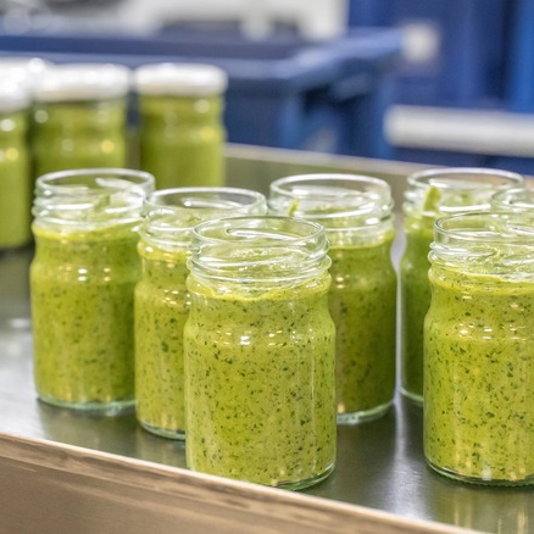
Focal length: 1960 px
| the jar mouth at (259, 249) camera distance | 31.6 inches |
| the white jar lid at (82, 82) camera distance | 48.1 inches |
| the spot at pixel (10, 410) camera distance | 35.7 inches |
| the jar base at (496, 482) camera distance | 31.9 inches |
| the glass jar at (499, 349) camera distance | 31.2 inches |
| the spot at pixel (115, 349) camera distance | 35.6 inches |
